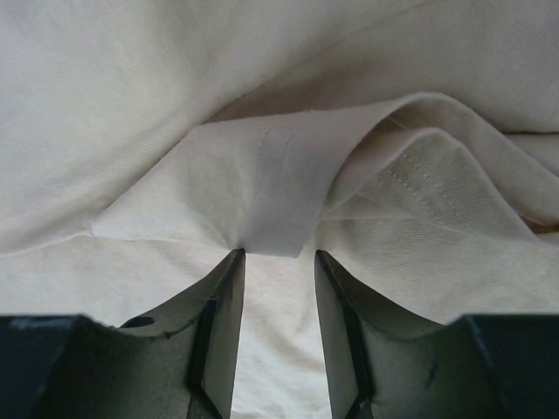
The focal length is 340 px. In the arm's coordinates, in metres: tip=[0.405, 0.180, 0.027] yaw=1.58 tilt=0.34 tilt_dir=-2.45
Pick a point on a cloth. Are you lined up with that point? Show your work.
Cloth: pixel (376, 133)
Spot straight below the gripper: (278, 257)
Offset right in the picture ≈ 0.033 m
Offset up in the picture ≈ 0.057 m
Picture right, in the arm's axes = (cos(yaw), sin(yaw)) = (cos(1.58), sin(1.58)) = (-0.009, 1.000)
Picture up, in the arm's axes = (-sin(yaw), cos(yaw)) = (-1.000, -0.009)
Move = offset right × picture right + offset up × picture up = 0.033 × (-0.009, 1.000) + 0.057 × (-1.000, -0.009) = (-0.057, 0.032) m
New position = tip + move = (0.405, 0.180) + (-0.057, 0.032) = (0.348, 0.212) m
Distance to move = √((-0.057)² + 0.032²) = 0.065 m
Lined up (within 0.02 m)? 0.065 ≥ 0.02, so no
